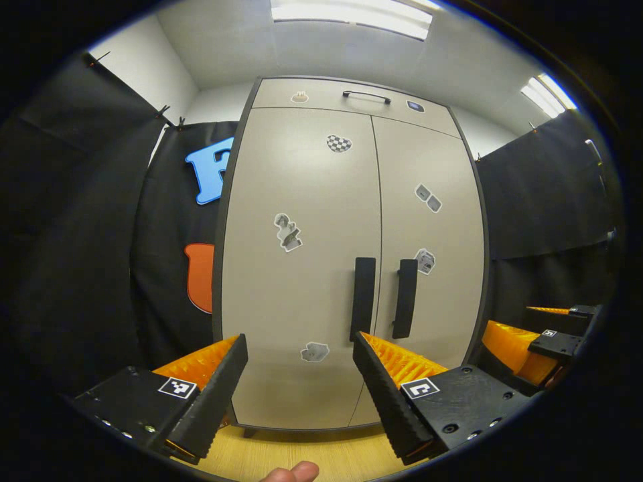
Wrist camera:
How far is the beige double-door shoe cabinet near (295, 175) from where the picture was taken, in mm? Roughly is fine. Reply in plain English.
The beige double-door shoe cabinet near (295, 175) appears at a camera distance of 330 mm.
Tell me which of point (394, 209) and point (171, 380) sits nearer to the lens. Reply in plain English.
Of point (394, 209) and point (171, 380), nearest the camera position is point (171, 380).
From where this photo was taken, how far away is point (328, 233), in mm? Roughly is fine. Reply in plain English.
The depth at point (328, 233) is 326 mm.
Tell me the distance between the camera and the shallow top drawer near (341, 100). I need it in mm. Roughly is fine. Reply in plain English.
Relative to the camera, the shallow top drawer near (341, 100) sits at a depth of 370 mm.
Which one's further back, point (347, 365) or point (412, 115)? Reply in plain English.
Of point (347, 365) and point (412, 115), the camera is farther from point (412, 115).
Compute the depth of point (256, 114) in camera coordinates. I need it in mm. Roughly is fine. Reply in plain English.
Point (256, 114) has a depth from the camera of 336 mm.
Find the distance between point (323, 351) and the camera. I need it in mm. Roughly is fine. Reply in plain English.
Point (323, 351) appears at a camera distance of 303 mm.
